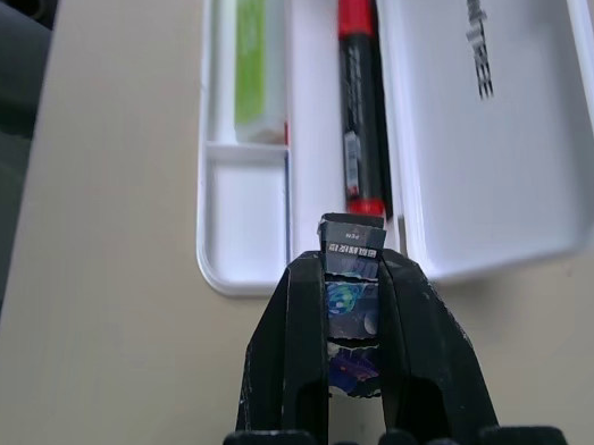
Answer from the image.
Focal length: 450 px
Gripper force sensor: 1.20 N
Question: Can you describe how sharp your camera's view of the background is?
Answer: The background is somewhat blurry, with the white trays and the tabletop looking soft.

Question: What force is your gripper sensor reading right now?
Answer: 1.20 N

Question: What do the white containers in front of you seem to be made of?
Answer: They seem to be made of smooth plastic.

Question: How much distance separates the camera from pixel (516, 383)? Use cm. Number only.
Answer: 19.7

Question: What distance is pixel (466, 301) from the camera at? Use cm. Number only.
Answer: 20.8

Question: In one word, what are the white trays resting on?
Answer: Table

